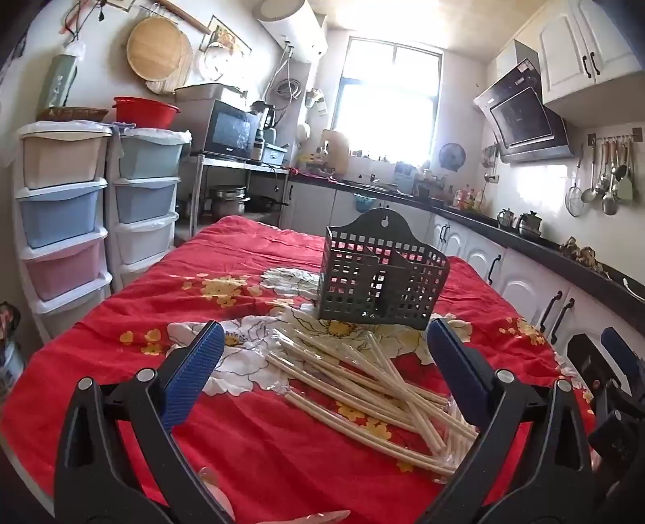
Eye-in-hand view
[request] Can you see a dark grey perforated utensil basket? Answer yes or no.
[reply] yes
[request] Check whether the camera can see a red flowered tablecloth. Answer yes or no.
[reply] yes
